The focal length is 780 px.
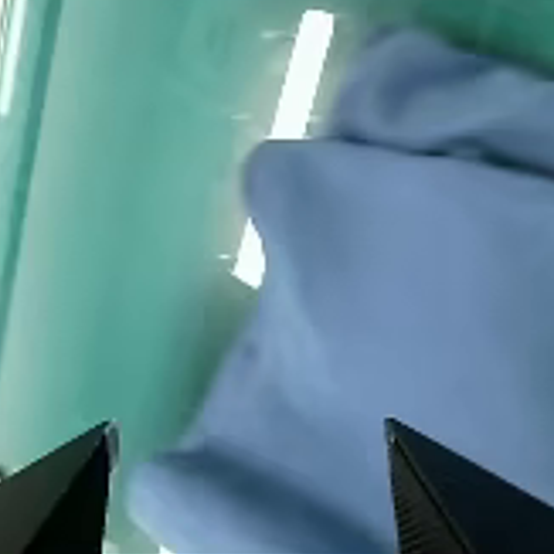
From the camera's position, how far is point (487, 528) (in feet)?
0.381

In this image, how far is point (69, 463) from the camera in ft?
0.452

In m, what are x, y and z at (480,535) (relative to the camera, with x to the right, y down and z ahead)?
(0.030, 0.038, 0.116)

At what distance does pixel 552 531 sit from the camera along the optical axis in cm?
11.4

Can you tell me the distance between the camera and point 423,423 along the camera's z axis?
0.249 meters

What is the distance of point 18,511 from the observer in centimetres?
11.7

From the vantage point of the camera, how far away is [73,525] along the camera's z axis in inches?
5.29

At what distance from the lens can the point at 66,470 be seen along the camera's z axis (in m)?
0.135

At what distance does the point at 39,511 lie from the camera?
4.68 inches

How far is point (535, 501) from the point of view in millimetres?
125
